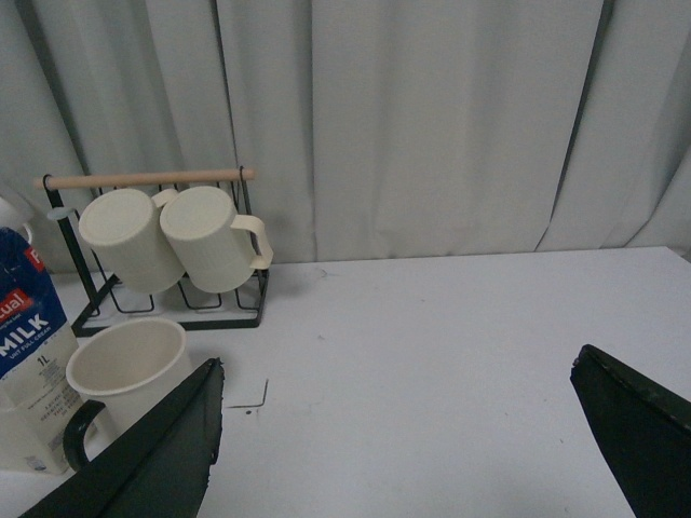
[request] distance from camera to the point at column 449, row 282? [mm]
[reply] The camera sees the point at column 449, row 282 at a depth of 600 mm.
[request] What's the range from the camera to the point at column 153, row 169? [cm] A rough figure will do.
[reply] The distance between the lens and the point at column 153, row 169 is 54 cm.
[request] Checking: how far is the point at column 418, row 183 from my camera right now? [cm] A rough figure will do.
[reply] From the viewpoint of this photo, the point at column 418, row 183 is 58 cm away.
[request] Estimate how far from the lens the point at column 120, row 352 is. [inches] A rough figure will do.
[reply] The camera sees the point at column 120, row 352 at a depth of 15 in.
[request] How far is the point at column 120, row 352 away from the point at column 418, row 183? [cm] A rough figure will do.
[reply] The point at column 120, row 352 and the point at column 418, row 183 sit about 40 cm from each other.
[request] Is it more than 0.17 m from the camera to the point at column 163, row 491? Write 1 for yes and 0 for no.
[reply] 0
